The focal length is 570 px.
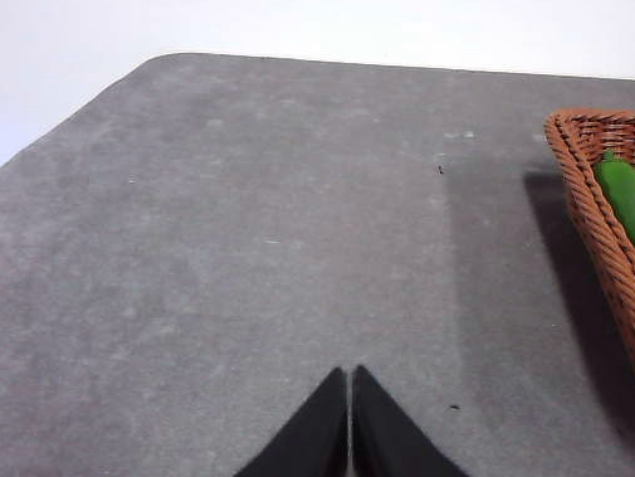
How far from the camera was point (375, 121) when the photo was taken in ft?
1.809

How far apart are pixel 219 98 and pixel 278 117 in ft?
0.277

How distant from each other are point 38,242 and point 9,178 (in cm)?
10.2

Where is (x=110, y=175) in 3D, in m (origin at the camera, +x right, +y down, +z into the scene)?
(-0.158, -0.048, 0.447)

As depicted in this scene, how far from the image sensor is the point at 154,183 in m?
0.438

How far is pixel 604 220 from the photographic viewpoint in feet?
0.903

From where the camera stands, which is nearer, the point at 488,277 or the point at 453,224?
the point at 488,277

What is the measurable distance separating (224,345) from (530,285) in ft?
0.592

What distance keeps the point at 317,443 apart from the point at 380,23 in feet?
2.184

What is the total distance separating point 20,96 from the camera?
789 millimetres

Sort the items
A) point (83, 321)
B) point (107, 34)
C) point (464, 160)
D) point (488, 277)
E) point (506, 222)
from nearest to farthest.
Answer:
point (83, 321), point (488, 277), point (506, 222), point (464, 160), point (107, 34)

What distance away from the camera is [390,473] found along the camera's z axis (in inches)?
3.10

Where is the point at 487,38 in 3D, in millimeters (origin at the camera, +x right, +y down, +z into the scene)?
(202, -239, 675)

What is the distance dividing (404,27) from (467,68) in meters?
0.092

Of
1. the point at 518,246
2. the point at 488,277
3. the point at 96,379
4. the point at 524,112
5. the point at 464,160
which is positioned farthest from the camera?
the point at 524,112

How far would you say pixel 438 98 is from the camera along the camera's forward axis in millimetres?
609

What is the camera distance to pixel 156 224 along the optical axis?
388 mm

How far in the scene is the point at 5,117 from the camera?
0.808 m

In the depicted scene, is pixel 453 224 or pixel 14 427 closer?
pixel 14 427

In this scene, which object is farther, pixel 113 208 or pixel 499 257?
pixel 113 208

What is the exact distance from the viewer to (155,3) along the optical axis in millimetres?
707

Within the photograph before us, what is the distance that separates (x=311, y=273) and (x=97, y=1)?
548 mm

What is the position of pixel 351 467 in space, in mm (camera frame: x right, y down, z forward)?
(14, 94, 233)
